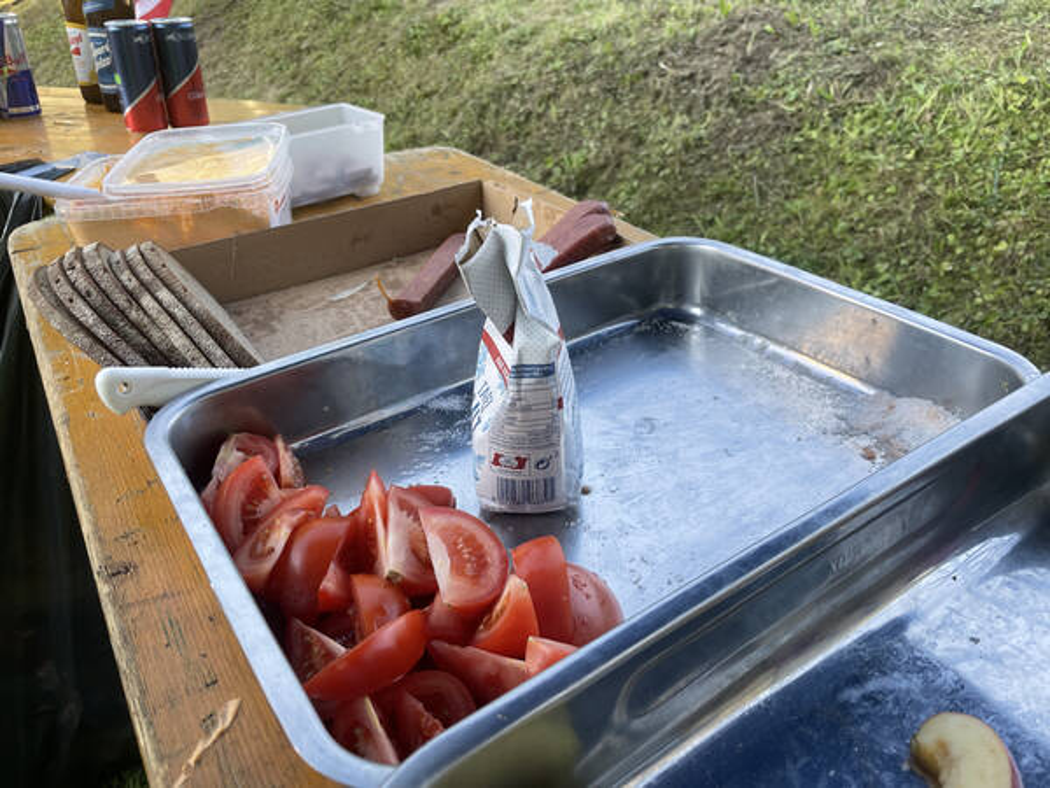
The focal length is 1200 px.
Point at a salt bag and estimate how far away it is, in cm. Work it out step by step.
Location: (518, 377)
Edge pixels: (518, 205), (536, 510)
Size in pixels = sqrt((536 - 518)^2 + (510 - 205)^2) = 306 px
Physical size: about 17.6 cm
Distance from the camera = focal length * physical size / size in pixels = 1200 * 17.6 / 306 = 69.0 cm
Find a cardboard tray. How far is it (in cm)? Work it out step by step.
Location: (342, 265)
Edge pixels: (223, 303), (559, 205)
Size in pixels = sqrt((559 - 223)^2 + (303 - 205)^2) = 350 px
Physical size: about 30.6 cm
Distance from the camera = focal length * physical size / size in pixels = 1200 * 30.6 / 350 = 104.9 cm
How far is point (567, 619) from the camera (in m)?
0.632
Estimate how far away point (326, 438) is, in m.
0.815
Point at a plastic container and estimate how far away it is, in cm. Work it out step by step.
Location: (186, 188)
Edge pixels: (58, 214), (291, 165)
Size in pixels = sqrt((291 - 58)^2 + (214 - 165)^2) = 238 px
Physical size: about 20.5 cm
Distance from the camera = focal length * physical size / size in pixels = 1200 * 20.5 / 238 = 103.4 cm
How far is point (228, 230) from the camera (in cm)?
101.1
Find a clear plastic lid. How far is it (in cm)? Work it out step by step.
Location: (202, 160)
Edge pixels: (104, 179), (287, 146)
Size in pixels = sqrt((287 - 104)^2 + (179 - 146)^2) = 186 px
Physical size: about 16.4 cm
Distance from the camera = focal length * physical size / size in pixels = 1200 * 16.4 / 186 = 105.8 cm
